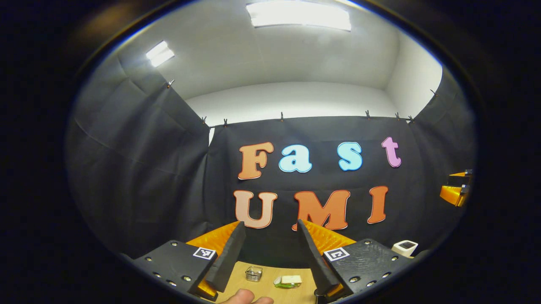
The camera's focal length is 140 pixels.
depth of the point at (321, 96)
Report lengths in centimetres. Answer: Around 217.2 cm
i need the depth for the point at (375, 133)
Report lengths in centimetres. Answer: Around 83.2 cm
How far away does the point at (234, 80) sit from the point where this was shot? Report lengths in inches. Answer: Around 96.1 in
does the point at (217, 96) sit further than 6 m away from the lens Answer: No
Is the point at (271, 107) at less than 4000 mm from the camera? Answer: Yes
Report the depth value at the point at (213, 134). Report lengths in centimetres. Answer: Around 122.6 cm
